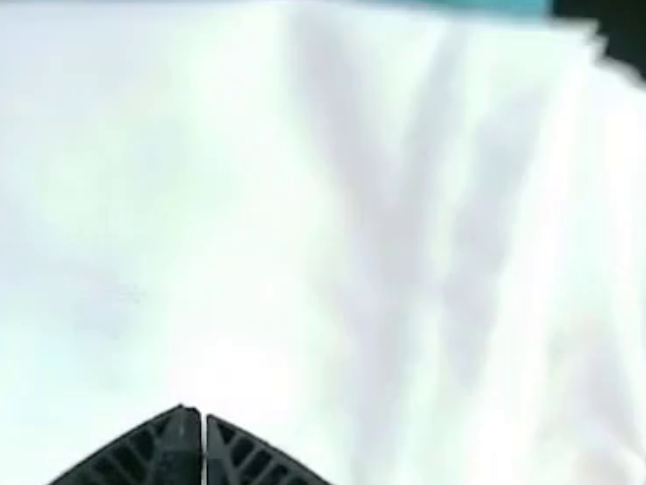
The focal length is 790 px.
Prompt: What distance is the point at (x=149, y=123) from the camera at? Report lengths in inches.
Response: approx. 7.8 in

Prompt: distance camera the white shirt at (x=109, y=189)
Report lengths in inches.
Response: approx. 7.6 in

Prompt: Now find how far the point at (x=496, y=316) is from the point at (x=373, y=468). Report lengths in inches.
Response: approx. 2.1 in

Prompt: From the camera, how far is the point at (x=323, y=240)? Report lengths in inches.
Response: approx. 8.3 in

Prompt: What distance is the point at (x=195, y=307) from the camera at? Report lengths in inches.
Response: approx. 7.9 in

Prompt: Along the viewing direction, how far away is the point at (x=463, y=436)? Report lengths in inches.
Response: approx. 8.7 in

